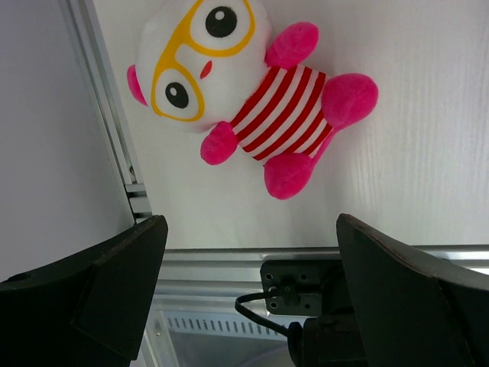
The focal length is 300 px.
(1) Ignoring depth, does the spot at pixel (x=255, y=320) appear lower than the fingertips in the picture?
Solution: Yes.
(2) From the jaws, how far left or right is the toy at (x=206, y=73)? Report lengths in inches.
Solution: About 1.2 inches left, I think.
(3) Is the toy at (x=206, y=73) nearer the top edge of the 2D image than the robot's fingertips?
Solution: Yes.
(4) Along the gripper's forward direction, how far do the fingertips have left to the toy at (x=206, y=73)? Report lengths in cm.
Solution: Something like 11.1 centimetres.
